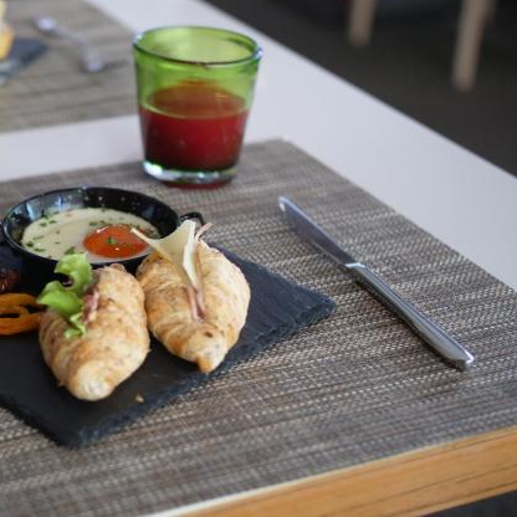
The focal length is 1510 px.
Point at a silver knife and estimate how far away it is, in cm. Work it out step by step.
Pixel: (378, 288)
Endpoints: (279, 201), (470, 366)
Apparent span = sqrt((470 - 279)^2 + (366 - 201)^2) = 252 px
True span: about 13.4 cm
Distance = focal length * true span / apparent span = 1510 * 13.4 / 252 = 80.3 cm
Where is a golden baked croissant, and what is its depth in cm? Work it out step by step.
Pixel: (100, 338)
Endpoints: (70, 392), (132, 276)
Apparent span = sqrt((132 - 70)^2 + (392 - 276)^2) = 132 px
True span: about 6.2 cm
Distance = focal length * true span / apparent span = 1510 * 6.2 / 132 = 70.9 cm
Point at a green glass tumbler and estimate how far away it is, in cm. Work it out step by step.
Pixel: (194, 101)
Endpoints: (189, 185), (198, 26)
Apparent span = sqrt((198 - 189)^2 + (185 - 26)^2) = 159 px
True span: about 9.9 cm
Distance = focal length * true span / apparent span = 1510 * 9.9 / 159 = 94.0 cm
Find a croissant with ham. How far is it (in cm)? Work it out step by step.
Pixel: (194, 298)
Endpoints: (173, 234), (216, 366)
Apparent span = sqrt((216 - 173)^2 + (366 - 234)^2) = 139 px
True span: about 6.8 cm
Distance = focal length * true span / apparent span = 1510 * 6.8 / 139 = 73.9 cm
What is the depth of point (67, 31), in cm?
124.6
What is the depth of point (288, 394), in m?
0.736
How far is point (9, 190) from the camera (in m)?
0.948
